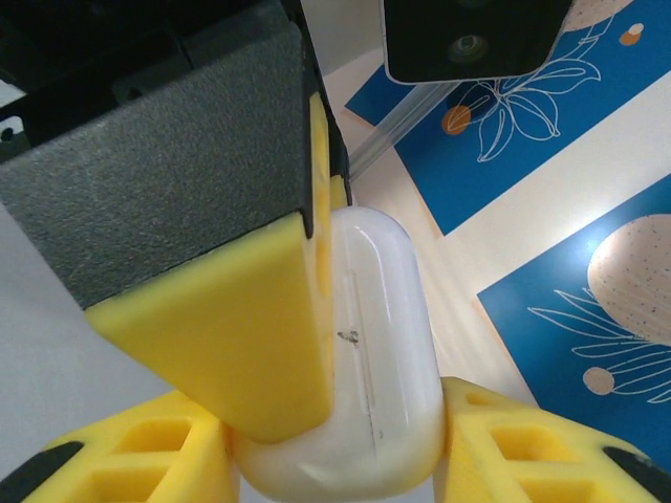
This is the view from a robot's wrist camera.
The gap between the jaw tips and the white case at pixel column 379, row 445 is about 2.4 centimeters.
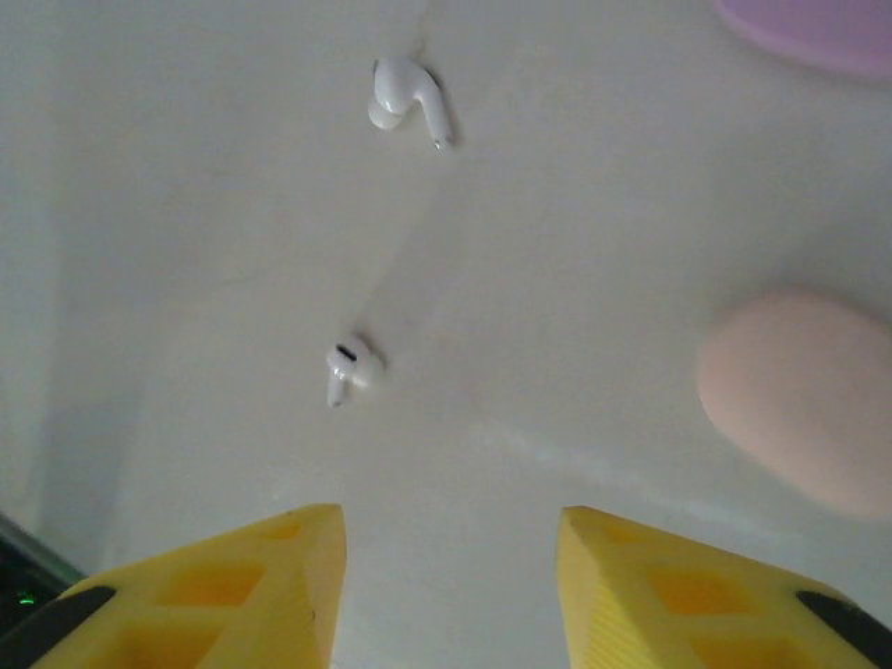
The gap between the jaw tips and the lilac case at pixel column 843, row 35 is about 12.3 centimeters.
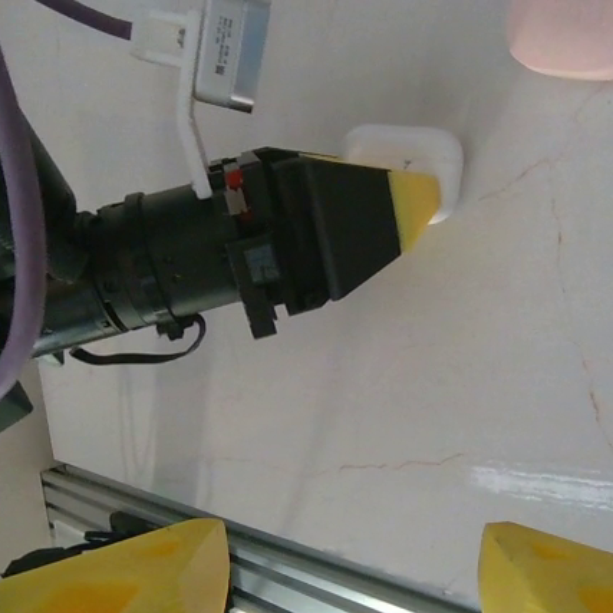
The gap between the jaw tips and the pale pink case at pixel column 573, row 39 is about 20.8 centimeters.
